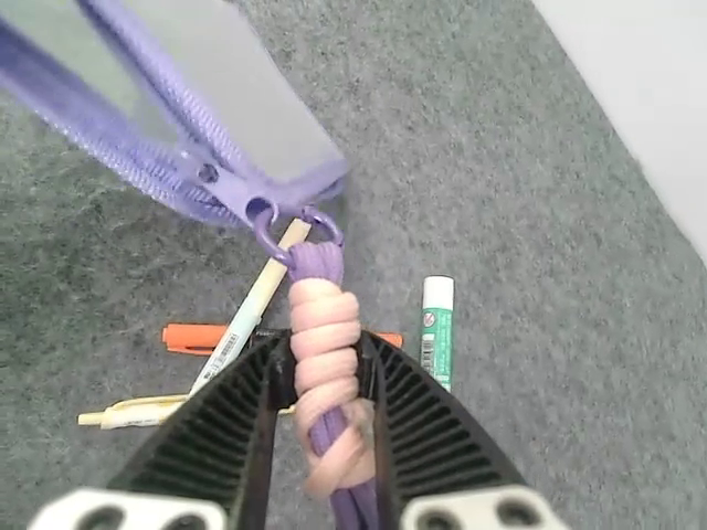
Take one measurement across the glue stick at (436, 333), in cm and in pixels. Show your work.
Actual size ≈ 1.8 cm
Endpoints: (422, 333), (451, 333)
Apparent size = 451 - 422 = 29 px
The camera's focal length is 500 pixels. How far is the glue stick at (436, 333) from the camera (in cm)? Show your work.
Distance from the camera = focal length * actual size / apparent size = 500 * 1.8 / 29 = 31.0 cm
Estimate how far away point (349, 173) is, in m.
0.33
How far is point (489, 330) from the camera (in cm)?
35.0
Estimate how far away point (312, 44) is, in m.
0.35
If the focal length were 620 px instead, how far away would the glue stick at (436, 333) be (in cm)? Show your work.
Distance from the camera = focal length * actual size / apparent size = 620 * 1.8 / 29 = 38.5 cm
